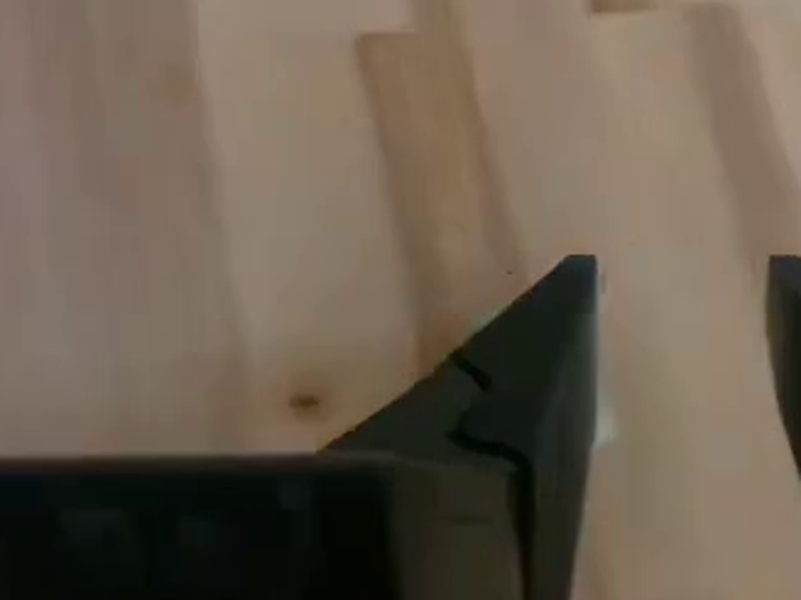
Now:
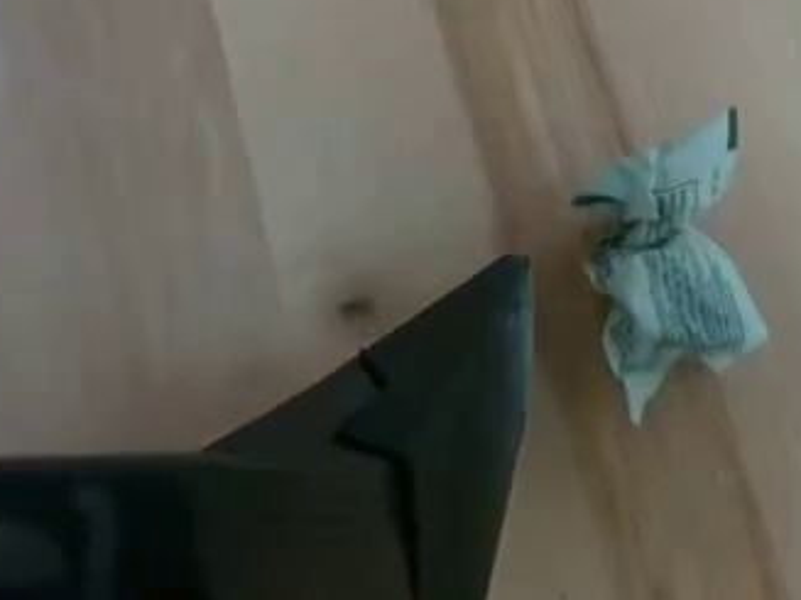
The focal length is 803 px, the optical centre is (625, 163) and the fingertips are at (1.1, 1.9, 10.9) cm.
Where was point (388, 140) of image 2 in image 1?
[339, 270]
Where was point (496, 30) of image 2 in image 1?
[427, 192]
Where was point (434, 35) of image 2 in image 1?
[381, 192]
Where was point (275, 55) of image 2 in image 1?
[260, 196]
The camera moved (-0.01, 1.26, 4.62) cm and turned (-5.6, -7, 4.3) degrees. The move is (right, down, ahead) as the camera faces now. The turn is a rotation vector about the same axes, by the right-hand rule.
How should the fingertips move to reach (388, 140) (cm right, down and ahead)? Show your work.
Match in image 1: (339, 270)
Lens distortion: small
With the camera's turn undone = (339, 270) rotated by (5.6, 7, -4.3) degrees = (453, 205)
Disparity in x = 453 - 388 = 65 px
Pixels from centre = 453 - 625 = -172 px
Depth = (focal length * move right - pixels from centre * move ahead) / disparity = (803 * (-0.01) - (-172) * 4.62) / 65 = (-8.03 - (-794.64)) / 65 = 786.61 / 65 = 12.1 cm
Right of the camera = (x - centre x) * depth / focal length = (388 - 625) * 12.1 / 803 = -3.6 cm
Down from the camera = (y - centre y) * depth / focal length = (140 - 163) * 12.1 / 803 = -0.3 cm
From the fingertips = (right, down, depth) - fingertips = (-3.6, -0.3, 12.1) - (1.1, 1.9, 10.9) = (-4.7, -2.2, 1.2) cm
Between the fingers? no
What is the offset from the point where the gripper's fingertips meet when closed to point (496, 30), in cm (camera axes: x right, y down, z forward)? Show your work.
Match in image 1: (427, 192)
Lens distortion: small
With the camera's turn undone = (427, 192) rotated by (5.6, 7, -4.3) degrees = (528, 124)
Disparity in y = 124 - 30 = 94 px
Pixels from centre = 124 - 163 = -39 px
Depth = (focal length * move down - pixels from centre * move ahead) / disparity = (803 * 1.26 - (-39) * 4.62) / 94 = (1011.78 - (-180.18)) / 94 = 1191.96 / 94 = 12.7 cm
Right of the camera = (x - centre x) * depth / focal length = (496 - 625) * 12.7 / 803 = -2.0 cm
Down from the camera = (y - centre y) * depth / focal length = (30 - 163) * 12.7 / 803 = -2.1 cm
From the fingertips = (right, down, depth) - fingertips = (-2.0, -2.1, 12.7) - (1.1, 1.9, 10.9) = (-3.1, -4.0, 1.8) cm
Between the fingers? no
